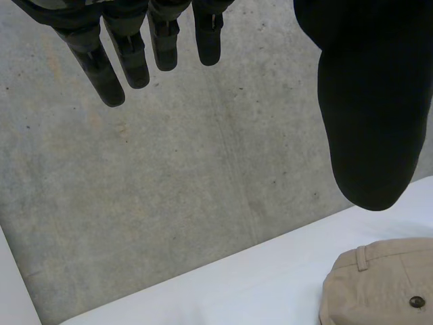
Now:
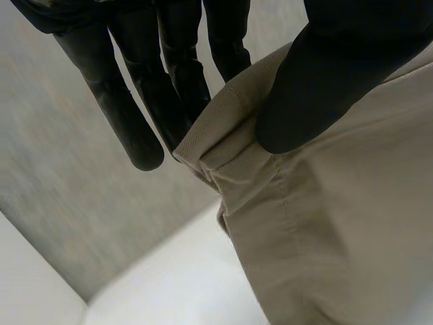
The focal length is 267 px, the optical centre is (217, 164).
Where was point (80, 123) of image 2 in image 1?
[103, 145]
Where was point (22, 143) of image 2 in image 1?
[40, 148]
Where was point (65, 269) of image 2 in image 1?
[36, 287]
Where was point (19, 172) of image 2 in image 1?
[27, 176]
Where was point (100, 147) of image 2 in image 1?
[114, 173]
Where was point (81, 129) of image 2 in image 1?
[102, 151]
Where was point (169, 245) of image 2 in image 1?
[150, 295]
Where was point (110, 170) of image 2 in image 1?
[116, 199]
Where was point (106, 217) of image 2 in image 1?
[96, 245]
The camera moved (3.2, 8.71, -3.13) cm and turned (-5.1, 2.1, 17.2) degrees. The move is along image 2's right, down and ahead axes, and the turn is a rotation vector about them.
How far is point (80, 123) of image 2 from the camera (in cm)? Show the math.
In image 1: (103, 145)
Lens distortion: small
Corrected for the turn = (103, 145) rotated by (5.1, -2.1, -17.2) degrees = (87, 158)
Disparity in y = 158 − 123 = 35 px
Pixels from centre = 158 − 164 = -6 px
Depth = (focal length × move down − pixels from centre × move ahead) / disparity = (267 × 8.71 − (-6) × (-3.13)) / 35 = (2325.57 − 18.78) / 35 = 2306.79 / 35 = 65.9 cm
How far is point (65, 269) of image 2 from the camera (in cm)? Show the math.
In image 1: (36, 287)
Lens distortion: small
Corrected for the turn = (36, 287) rotated by (5.1, -2.1, -17.2) degrees = (71, 310)
Disparity in y = 310 − 269 = 41 px
Pixels from centre = 310 − 164 = 146 px
Depth = (focal length × move down − pixels from centre × move ahead) / disparity = (267 × 8.71 − 146 × (-3.13)) / 41 = (2325.57 − (-456.98)) / 41 = 2782.55 / 41 = 67.9 cm
